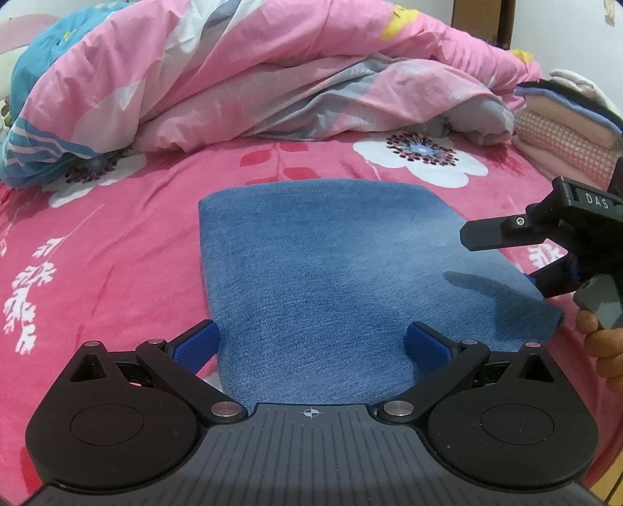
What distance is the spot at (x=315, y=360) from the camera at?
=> 13.3 centimetres or so.
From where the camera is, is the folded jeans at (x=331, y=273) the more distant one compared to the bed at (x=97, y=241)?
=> No.
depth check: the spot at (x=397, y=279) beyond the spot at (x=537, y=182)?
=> No.
